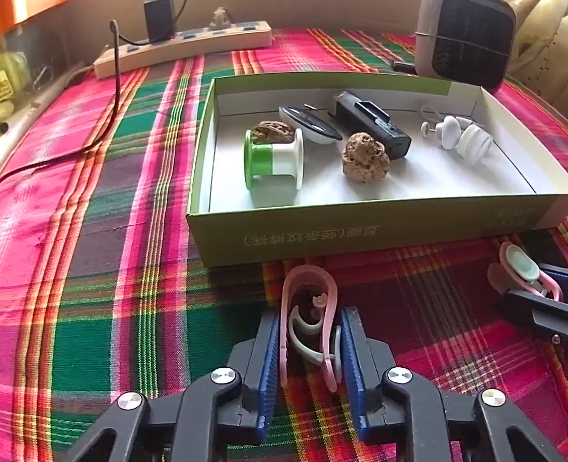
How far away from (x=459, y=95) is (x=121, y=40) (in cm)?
56.5

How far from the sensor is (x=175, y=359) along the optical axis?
0.117 m

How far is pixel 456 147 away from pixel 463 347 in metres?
0.148

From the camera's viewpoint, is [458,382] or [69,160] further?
[69,160]

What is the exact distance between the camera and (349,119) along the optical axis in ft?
0.672

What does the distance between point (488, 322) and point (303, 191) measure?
12.3cm

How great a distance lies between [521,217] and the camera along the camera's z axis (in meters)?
0.142

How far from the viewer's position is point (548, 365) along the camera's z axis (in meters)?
0.102

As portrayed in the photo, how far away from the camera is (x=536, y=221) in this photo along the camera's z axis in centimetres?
14.8

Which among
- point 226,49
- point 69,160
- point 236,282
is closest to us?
point 236,282

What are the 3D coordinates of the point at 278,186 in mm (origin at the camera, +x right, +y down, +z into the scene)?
(-3, -26, 178)

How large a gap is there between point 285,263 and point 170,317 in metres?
0.059

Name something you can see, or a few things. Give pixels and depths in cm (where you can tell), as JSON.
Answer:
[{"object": "pink loop clip", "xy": [309, 270], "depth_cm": 12.4}, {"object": "black cable", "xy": [59, 158]}, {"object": "green-white spool", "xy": [274, 162], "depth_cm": 16.1}, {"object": "power strip", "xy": [184, 46], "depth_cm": 34.7}, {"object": "green box", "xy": [360, 238], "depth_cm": 13.8}]

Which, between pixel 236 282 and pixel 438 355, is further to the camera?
pixel 236 282

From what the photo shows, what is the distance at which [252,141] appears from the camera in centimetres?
16.5

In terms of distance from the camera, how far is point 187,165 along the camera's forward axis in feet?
0.649

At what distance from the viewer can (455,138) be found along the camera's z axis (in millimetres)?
195

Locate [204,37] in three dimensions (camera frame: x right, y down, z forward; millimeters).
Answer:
(-110, -256, 347)
